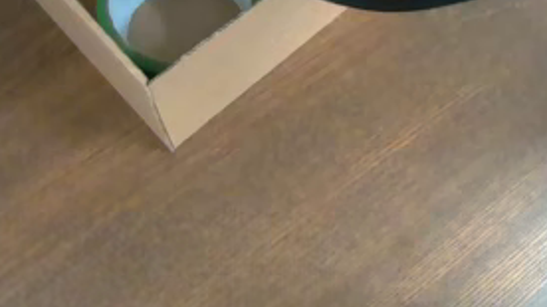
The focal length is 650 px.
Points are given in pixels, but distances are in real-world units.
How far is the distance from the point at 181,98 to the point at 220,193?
0.234 ft

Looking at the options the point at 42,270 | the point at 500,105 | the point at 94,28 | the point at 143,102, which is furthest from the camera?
the point at 500,105

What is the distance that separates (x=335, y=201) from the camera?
1.260 ft

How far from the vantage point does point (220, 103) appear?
1.263 feet

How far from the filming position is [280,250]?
1.231 feet

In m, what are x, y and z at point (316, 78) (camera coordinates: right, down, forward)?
(0.027, -0.047, 0.406)

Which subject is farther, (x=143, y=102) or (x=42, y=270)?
(x=42, y=270)

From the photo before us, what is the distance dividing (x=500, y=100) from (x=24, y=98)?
0.292 meters

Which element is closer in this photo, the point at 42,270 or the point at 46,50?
the point at 42,270

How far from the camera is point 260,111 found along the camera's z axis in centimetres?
39.9

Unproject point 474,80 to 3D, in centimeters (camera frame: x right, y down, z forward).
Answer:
(13.0, -4.7, 40.8)

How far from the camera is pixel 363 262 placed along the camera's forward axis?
37.4 cm

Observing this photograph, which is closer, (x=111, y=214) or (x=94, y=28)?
(x=94, y=28)

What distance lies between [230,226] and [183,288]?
4.4 centimetres

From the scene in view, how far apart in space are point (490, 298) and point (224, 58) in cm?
20.7

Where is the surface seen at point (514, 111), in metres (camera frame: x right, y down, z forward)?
(0.155, -0.027, 0.402)

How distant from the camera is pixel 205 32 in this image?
411mm

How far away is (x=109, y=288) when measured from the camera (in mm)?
368

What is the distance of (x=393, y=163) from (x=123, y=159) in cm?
16.1

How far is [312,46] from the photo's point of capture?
41.1 centimetres

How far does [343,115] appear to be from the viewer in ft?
1.309

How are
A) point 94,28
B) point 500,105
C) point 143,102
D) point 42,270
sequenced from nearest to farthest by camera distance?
1. point 94,28
2. point 143,102
3. point 42,270
4. point 500,105

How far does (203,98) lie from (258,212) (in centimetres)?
7.4
